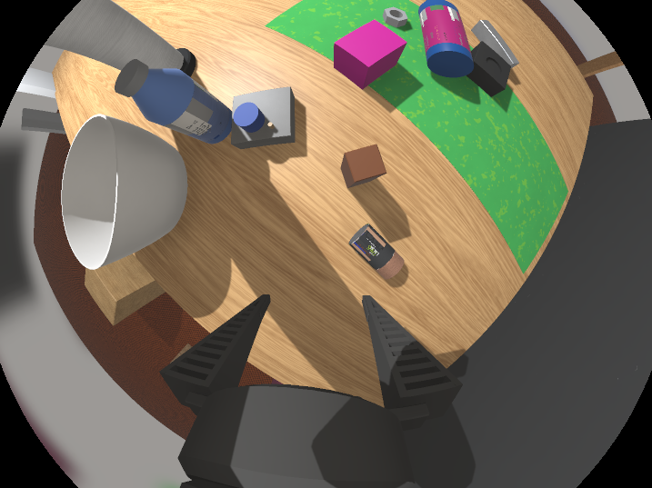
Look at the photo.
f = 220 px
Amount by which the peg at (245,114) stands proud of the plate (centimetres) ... 2.3
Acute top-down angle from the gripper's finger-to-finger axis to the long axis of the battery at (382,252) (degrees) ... 44
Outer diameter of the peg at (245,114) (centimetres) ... 2.8
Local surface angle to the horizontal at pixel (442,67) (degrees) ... 90
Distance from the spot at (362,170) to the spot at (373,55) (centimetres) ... 14.3
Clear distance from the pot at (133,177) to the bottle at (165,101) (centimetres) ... 2.7
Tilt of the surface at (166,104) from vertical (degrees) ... 25
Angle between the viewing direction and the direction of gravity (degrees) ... 12
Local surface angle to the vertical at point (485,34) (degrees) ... 1
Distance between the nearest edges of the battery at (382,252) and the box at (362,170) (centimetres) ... 4.5
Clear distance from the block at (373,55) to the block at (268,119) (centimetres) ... 6.7
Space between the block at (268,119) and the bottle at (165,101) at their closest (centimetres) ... 1.0
